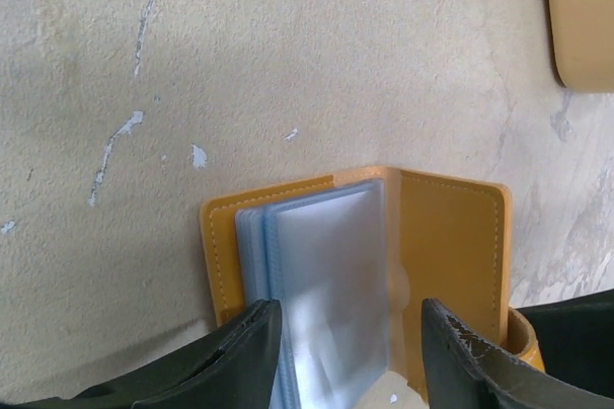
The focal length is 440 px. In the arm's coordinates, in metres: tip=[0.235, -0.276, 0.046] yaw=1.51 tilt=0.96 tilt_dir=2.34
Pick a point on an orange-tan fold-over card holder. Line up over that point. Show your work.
Orange-tan fold-over card holder: pixel (447, 212)
Spot straight below the gripper: (308, 293)
Gap right in the picture ≈ 0.049 m
Gap up in the picture ≈ 0.029 m
Picture right, in the arm's axes = (cos(yaw), sin(yaw)) = (cos(1.51), sin(1.51)) = (0.061, 0.998)
Picture up, in the arm's axes = (-sin(yaw), cos(yaw)) = (-0.998, 0.061)
Move = gap right * picture right + gap up * picture up = 0.049 * (0.061, 0.998) + 0.029 * (-0.998, 0.061) = (-0.026, 0.051) m
New position = tip + move = (0.235, -0.276) + (-0.026, 0.051) = (0.209, -0.225) m
Length of the move = sqrt((-0.026)^2 + 0.051^2) = 0.057 m
Lined up before moving (within 0.02 m)? 0.057 >= 0.02, so no
